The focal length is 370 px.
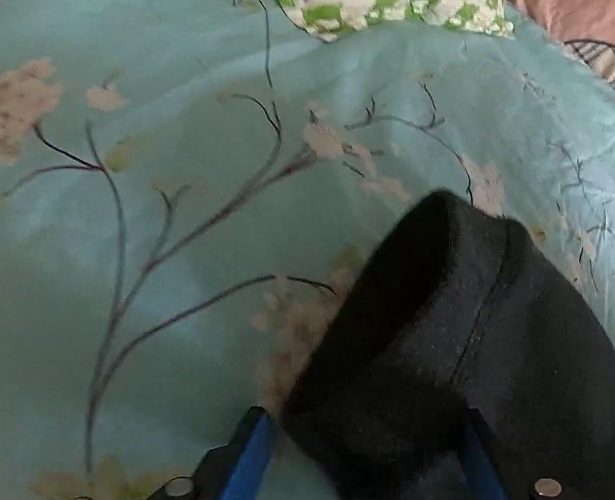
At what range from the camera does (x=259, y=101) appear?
18.8 cm

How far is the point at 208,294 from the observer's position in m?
0.131

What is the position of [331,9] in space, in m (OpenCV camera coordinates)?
(0.010, -0.194, 0.251)

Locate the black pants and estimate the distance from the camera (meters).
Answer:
(463,360), 0.112 meters

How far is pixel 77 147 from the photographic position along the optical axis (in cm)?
14.0

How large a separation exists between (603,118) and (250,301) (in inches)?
20.53

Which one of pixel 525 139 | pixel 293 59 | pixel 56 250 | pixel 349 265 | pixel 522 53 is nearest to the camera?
pixel 56 250

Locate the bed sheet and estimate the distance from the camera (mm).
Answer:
(102, 275), 121 mm

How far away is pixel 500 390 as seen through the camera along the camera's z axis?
0.115 metres

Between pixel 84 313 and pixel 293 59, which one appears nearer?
pixel 84 313

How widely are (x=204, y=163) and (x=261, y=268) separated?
56mm

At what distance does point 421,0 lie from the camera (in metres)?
0.303

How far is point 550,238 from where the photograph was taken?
0.229 meters

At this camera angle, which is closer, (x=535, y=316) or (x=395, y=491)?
(x=395, y=491)

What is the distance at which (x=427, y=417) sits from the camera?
0.339ft

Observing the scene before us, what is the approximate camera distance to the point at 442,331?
112mm

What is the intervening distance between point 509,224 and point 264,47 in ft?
0.599

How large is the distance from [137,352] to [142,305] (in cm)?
1.7

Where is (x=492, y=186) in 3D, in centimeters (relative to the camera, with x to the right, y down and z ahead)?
(12.3, -4.7, 22.8)
